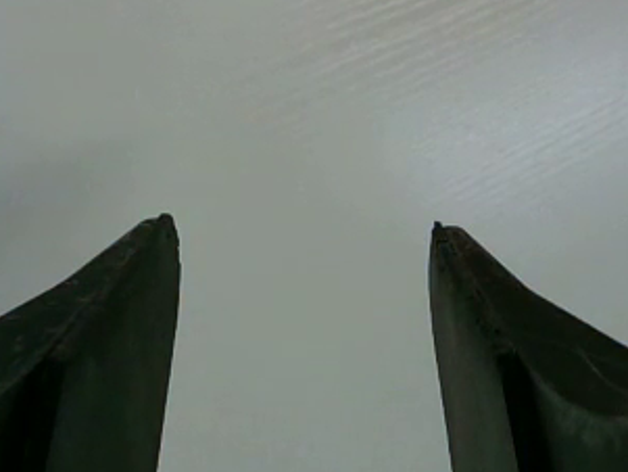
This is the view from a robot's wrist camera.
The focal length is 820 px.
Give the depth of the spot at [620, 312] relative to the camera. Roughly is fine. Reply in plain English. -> The spot at [620, 312] lies at roughly 40 cm from the camera.
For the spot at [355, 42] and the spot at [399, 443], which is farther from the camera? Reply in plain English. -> Comparing how far the spot at [355, 42] and the spot at [399, 443] are from the camera, the farther is the spot at [399, 443].
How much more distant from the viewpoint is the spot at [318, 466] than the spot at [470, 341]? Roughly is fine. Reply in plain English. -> With the spot at [470, 341] set to zero depth, the spot at [318, 466] sits at 28 cm.
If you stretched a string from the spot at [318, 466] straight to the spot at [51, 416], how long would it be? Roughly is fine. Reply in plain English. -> The 3D distance between the spot at [318, 466] and the spot at [51, 416] comes to 31 cm.
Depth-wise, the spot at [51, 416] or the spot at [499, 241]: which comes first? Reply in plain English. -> For the spot at [51, 416] versus the spot at [499, 241], closer to the camera is the spot at [51, 416].
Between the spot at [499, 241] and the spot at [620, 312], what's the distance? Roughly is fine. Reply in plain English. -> The estimated distance from the spot at [620, 312] to the spot at [499, 241] is 8 cm.
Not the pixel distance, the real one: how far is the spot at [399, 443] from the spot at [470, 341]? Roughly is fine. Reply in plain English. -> A straight line from the spot at [399, 443] to the spot at [470, 341] would be 30 cm long.
